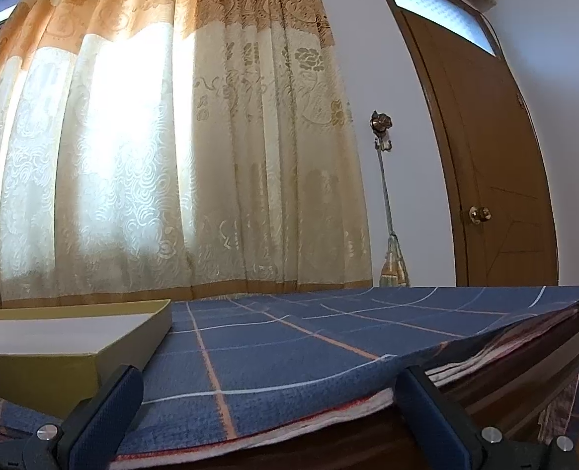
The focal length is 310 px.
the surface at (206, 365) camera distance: 6.6 in
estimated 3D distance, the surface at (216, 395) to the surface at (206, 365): 2.0 in
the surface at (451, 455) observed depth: 2.3 in
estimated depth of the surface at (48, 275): 20.1 in
